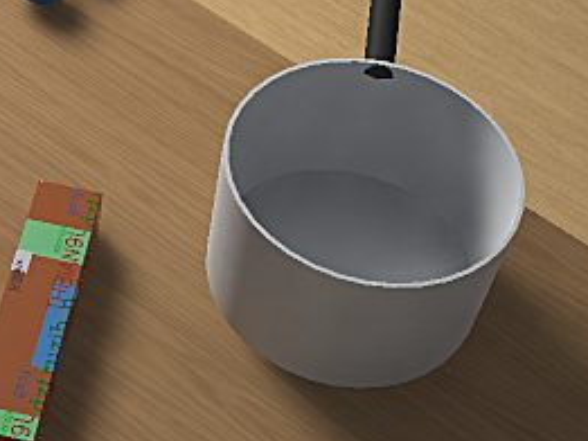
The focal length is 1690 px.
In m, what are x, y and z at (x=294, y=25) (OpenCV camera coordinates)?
(0.000, -0.296, 2.563)

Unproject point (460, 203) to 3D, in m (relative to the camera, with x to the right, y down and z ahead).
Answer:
(0.119, -0.012, 1.217)

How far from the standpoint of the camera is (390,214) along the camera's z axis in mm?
1237

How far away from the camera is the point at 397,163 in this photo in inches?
48.83

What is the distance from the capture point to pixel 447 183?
1.221m

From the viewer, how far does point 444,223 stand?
1240 millimetres

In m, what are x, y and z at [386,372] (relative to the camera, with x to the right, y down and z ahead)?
(0.061, 0.100, 1.129)

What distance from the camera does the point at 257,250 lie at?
1.075 metres

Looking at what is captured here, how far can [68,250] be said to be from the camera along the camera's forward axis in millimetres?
1126

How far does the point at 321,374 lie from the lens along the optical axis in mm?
1130

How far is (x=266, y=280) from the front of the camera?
3.561ft

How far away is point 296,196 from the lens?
4.047ft
